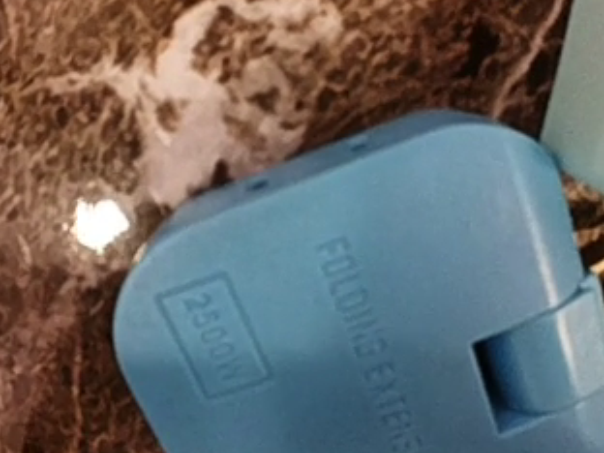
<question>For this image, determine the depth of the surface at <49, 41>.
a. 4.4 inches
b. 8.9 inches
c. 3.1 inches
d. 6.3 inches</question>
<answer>c</answer>
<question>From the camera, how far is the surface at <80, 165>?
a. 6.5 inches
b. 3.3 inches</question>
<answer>b</answer>
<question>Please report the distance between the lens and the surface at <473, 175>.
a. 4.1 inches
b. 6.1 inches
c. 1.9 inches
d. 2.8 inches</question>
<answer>d</answer>
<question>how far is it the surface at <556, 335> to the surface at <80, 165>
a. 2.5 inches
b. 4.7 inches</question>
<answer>a</answer>
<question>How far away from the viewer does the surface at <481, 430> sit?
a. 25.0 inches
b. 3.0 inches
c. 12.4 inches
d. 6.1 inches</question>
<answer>b</answer>
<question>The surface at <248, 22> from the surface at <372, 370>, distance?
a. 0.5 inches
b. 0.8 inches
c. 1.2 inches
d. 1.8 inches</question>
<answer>d</answer>
